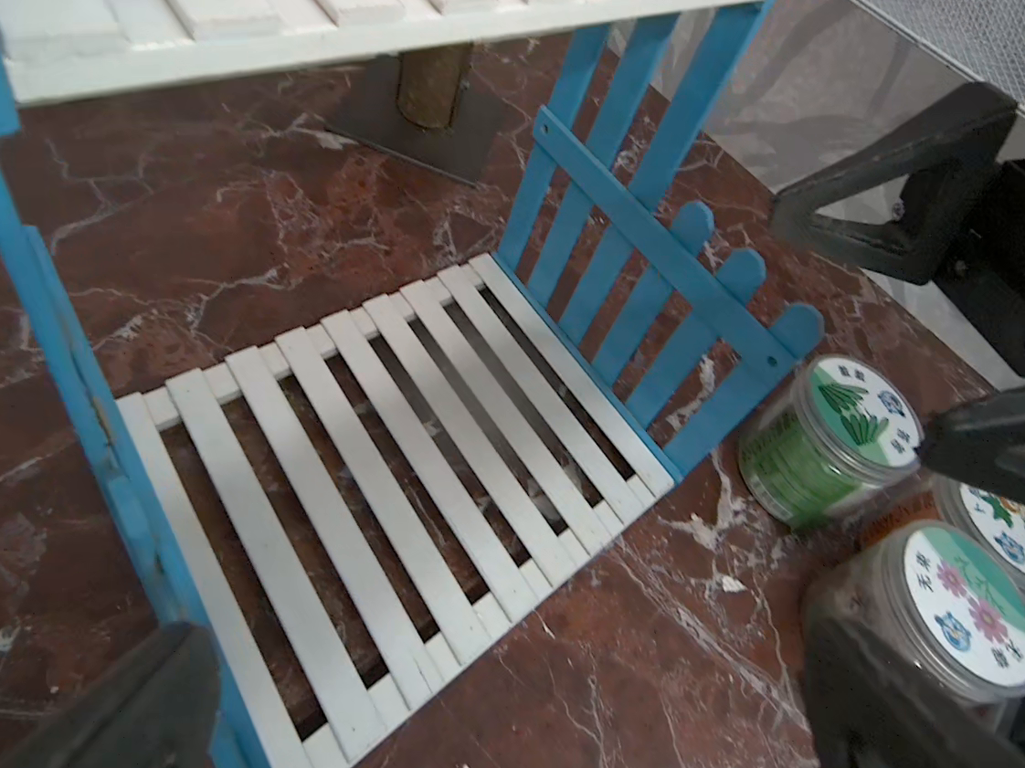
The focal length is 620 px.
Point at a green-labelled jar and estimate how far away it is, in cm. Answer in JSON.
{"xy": [821, 443], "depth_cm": 38.4}
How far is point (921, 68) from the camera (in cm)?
62.5
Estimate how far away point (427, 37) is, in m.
0.163
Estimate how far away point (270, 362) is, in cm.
37.9
